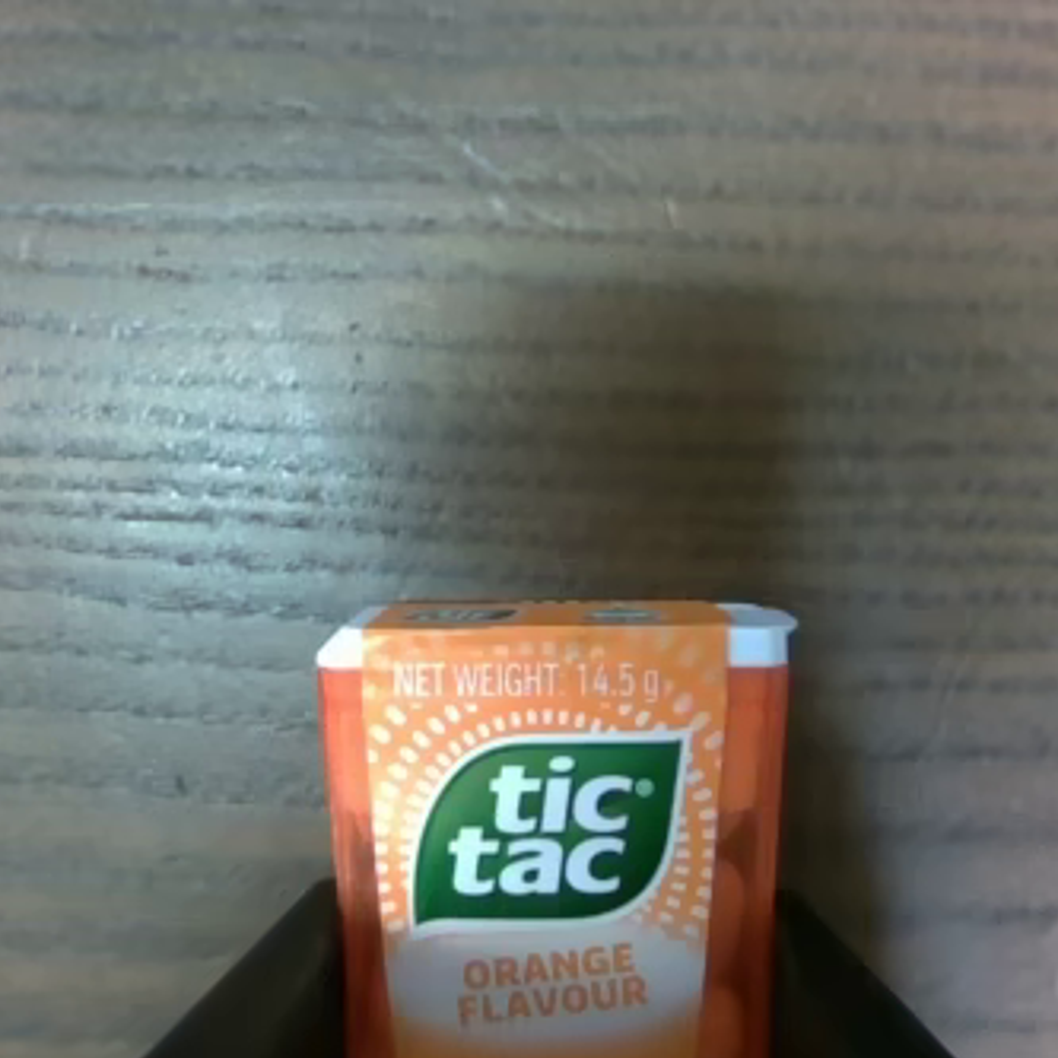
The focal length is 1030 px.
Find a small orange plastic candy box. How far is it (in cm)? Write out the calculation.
Location: (554, 732)
Edge pixels: (338, 873), (773, 873)
Size in pixels = 773 - 338 = 435 px
True size: about 3.2 cm
Distance from the camera = focal length * true size / size in pixels = 1030 * 3.2 / 435 = 7.6 cm
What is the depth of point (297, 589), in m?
0.096
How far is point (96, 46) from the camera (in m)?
0.092
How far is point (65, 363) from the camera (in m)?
0.094
